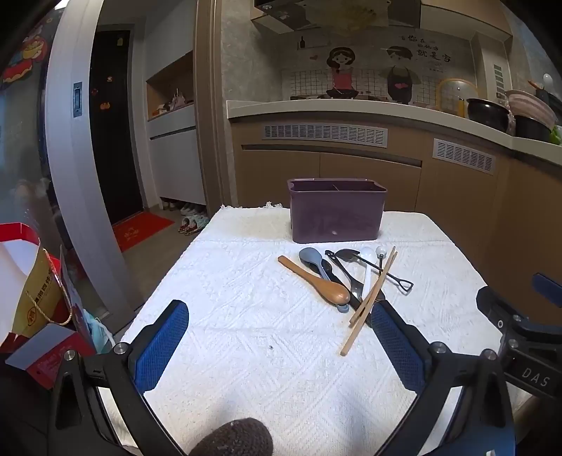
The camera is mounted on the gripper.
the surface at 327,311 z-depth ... 27.0 cm
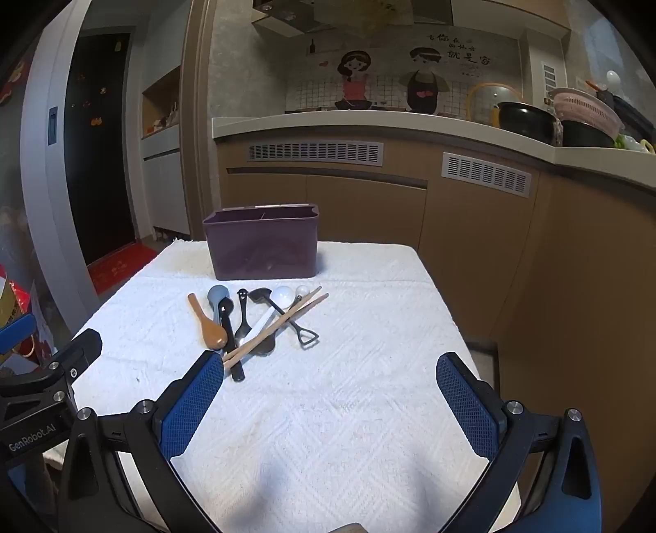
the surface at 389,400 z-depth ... 22.5 cm
